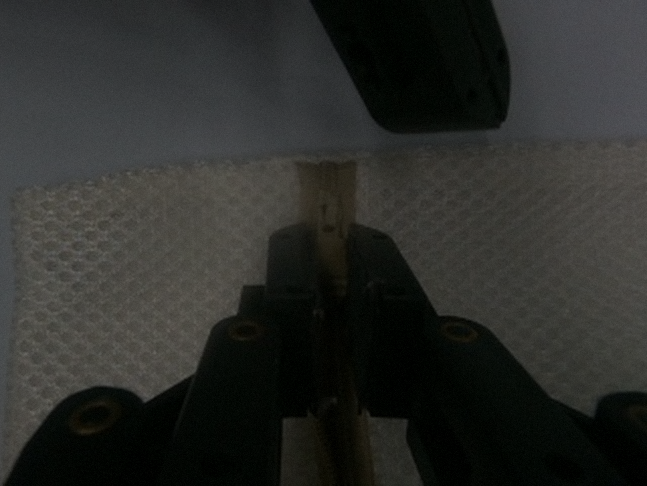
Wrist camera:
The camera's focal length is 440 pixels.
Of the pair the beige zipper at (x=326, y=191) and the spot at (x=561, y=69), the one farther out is the spot at (x=561, y=69).
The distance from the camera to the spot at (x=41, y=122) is 12.0 centimeters.
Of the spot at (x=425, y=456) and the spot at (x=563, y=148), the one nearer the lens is the spot at (x=425, y=456).
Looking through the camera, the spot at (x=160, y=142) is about 12.1 centimeters away.
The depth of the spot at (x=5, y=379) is 10.6 centimeters.
